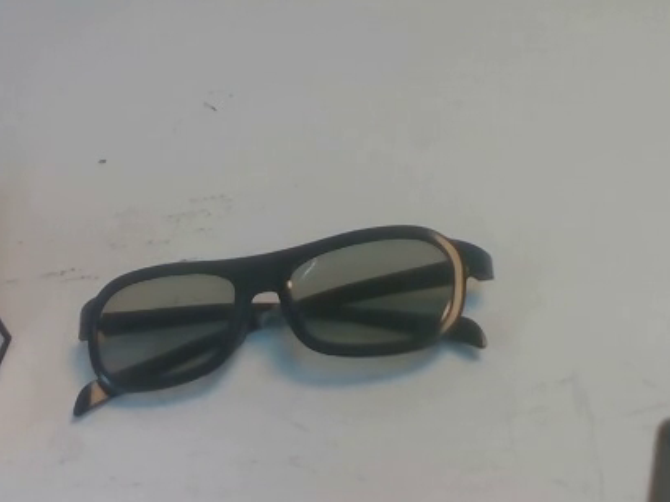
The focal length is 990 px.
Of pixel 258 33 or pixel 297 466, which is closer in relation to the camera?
pixel 297 466

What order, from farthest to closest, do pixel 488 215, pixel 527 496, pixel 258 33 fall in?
pixel 258 33
pixel 488 215
pixel 527 496

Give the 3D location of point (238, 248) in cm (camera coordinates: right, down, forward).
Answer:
(-4.0, -0.1, 40.9)

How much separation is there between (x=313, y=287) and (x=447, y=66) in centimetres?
18.9

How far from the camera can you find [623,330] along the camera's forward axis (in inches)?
12.61

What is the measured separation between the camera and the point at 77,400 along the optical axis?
356 mm

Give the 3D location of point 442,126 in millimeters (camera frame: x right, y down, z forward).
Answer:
(48, -55, 444)

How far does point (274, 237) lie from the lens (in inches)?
16.08

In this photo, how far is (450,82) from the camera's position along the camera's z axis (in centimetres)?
47.3

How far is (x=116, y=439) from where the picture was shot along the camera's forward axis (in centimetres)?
33.9

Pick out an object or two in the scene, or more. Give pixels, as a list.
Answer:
- glasses [282,302]

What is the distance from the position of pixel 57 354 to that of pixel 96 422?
0.154 feet

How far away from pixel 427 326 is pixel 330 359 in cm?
4.0

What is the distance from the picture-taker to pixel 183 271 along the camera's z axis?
1.165 feet

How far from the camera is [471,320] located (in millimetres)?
336

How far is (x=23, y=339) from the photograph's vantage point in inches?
15.58

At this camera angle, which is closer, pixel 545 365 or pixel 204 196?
pixel 545 365

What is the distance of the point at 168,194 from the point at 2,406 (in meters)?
0.130
